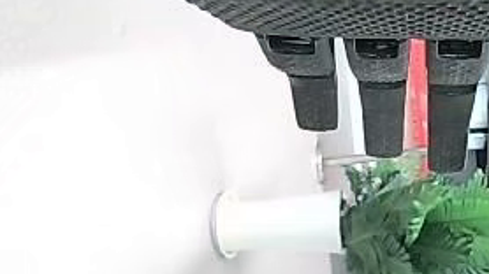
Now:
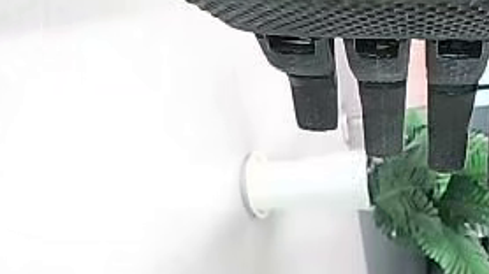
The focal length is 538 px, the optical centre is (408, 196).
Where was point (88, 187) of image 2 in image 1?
[54, 225]
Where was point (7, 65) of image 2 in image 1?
out of view
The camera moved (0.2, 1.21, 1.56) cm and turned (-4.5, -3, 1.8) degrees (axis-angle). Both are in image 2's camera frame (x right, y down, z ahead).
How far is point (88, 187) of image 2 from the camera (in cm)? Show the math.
In image 1: (54, 225)
Lens distortion: small
With the camera's turn undone = (54, 225) rotated by (4.5, 3, -1.8) degrees = (94, 193)
Disparity in x = 94 - 88 = 6 px, too small to triangulate
Depth by eye ≈ 113.6 cm
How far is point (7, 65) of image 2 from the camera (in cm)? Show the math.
In image 1: out of view, so can't triangulate
Depth by eye ≈ 95.8 cm
